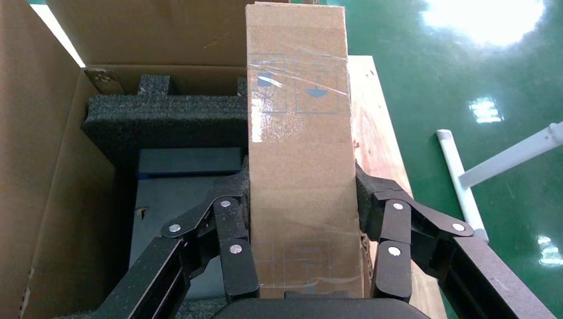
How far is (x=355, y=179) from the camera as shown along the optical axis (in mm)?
141

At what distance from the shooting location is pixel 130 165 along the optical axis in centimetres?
47.3

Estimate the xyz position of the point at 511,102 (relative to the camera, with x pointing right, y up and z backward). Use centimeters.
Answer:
(111.5, 29.3, -140.0)

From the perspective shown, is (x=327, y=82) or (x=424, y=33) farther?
(x=424, y=33)

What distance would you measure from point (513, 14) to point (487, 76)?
55.6cm

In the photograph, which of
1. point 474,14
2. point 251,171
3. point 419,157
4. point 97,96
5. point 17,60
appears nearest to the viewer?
point 251,171

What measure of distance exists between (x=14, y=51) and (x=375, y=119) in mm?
1107

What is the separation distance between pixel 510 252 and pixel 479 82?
80.8cm

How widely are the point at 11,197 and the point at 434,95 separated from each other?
1487 mm

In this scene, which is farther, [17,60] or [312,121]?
[17,60]

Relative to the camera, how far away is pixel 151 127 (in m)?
0.388

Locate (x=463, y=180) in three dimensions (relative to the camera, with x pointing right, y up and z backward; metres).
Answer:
(0.720, -0.071, -1.152)

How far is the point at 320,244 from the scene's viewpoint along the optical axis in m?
0.137

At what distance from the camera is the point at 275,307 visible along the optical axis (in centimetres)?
6.8

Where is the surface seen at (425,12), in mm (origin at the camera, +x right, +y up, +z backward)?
(765, 807, -1548)

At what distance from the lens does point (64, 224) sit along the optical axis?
33.2cm

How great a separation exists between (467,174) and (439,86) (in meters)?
0.474

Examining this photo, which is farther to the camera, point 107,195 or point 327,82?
point 107,195

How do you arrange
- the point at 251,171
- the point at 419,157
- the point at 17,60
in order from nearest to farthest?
the point at 251,171, the point at 17,60, the point at 419,157

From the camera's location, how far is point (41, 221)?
296 mm

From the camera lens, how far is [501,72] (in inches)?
57.47

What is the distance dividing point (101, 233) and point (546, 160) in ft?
5.625

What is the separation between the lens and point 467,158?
49.38 inches
